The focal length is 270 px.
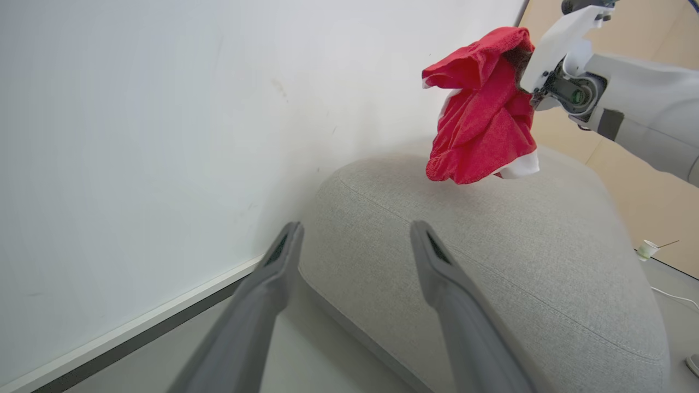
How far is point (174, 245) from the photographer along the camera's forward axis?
0.43m

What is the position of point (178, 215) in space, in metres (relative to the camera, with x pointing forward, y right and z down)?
(0.412, -0.268, 0.012)

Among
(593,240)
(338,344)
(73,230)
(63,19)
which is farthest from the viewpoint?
(338,344)

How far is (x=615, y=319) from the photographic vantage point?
0.30 metres

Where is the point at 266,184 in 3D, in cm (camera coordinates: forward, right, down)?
(52.7, -16.5, -4.7)

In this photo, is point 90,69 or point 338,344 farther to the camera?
point 338,344

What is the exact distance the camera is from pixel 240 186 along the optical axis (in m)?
0.48

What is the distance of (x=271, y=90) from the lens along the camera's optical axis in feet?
1.43

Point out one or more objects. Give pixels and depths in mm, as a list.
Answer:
- white wall (136, 136): 317 mm

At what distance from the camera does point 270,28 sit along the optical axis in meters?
0.38

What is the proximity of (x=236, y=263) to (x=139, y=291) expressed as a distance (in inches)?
7.09

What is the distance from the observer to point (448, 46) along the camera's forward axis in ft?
2.80

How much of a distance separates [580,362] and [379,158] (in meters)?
0.42

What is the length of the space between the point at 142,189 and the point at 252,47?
25.1cm

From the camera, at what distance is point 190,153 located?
379 mm

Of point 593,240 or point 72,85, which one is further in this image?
point 593,240

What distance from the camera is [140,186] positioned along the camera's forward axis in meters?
0.35

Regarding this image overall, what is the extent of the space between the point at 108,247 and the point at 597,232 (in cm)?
73.6
